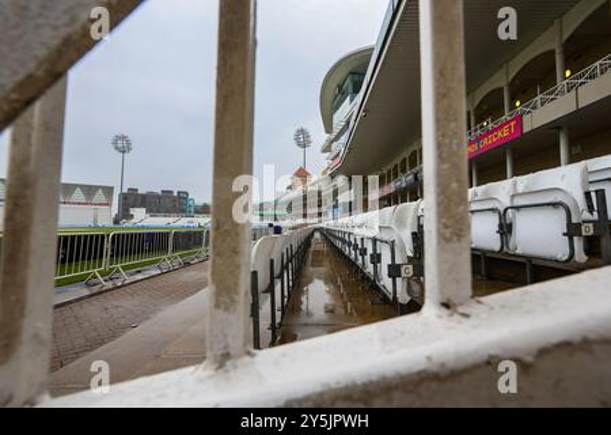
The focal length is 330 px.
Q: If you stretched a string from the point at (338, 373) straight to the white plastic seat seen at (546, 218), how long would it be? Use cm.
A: 142.3 centimeters.
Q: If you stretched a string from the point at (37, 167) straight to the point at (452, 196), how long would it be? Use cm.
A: 101.8 centimeters.
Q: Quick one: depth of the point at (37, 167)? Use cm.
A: 80.8 centimeters.
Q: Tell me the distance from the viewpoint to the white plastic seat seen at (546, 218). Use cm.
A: 160.8 centimeters.
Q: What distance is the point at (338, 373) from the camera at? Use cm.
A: 76.8 centimeters.
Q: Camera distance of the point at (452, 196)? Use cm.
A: 81.8 centimeters.
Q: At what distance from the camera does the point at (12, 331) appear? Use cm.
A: 78.9 centimeters.
